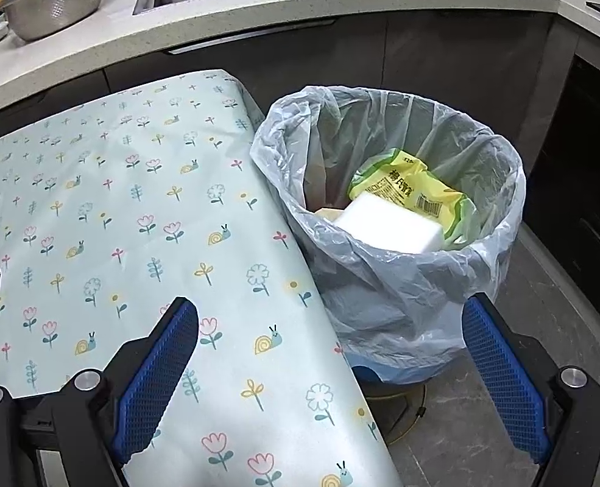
<question>Locate the white block and estimate the distance from the camera (cm).</question>
<answer>(384, 226), 35 cm</answer>
<question>How far does the camera sit from the yellow-green snack packet? A rough figure will do.</question>
<answer>42 cm.</answer>
